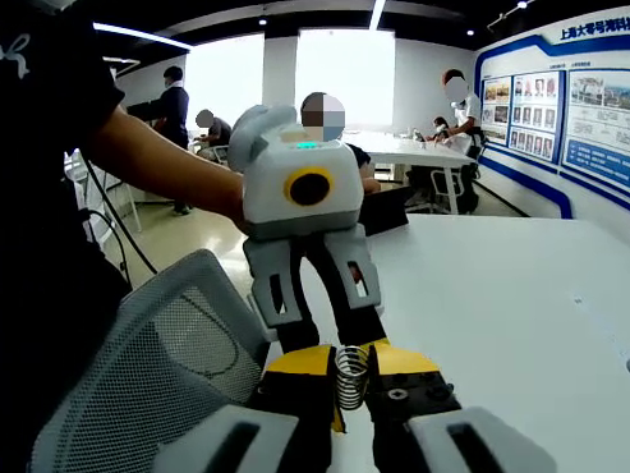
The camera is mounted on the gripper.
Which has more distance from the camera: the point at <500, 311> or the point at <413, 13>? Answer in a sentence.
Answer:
Between the point at <413, 13> and the point at <500, 311>, the one lying at greater depth is the point at <413, 13>.
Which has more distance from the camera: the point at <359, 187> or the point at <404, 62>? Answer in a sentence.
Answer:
Between the point at <404, 62> and the point at <359, 187>, the one lying at greater depth is the point at <404, 62>.
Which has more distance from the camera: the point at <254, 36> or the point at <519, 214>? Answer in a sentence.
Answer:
Between the point at <519, 214> and the point at <254, 36>, the one lying at greater depth is the point at <254, 36>.
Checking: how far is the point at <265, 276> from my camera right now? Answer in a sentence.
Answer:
The scene depth at the point at <265, 276> is 16 centimeters.
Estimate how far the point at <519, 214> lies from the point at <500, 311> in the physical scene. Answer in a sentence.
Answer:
The point at <500, 311> and the point at <519, 214> are 327 centimeters apart.
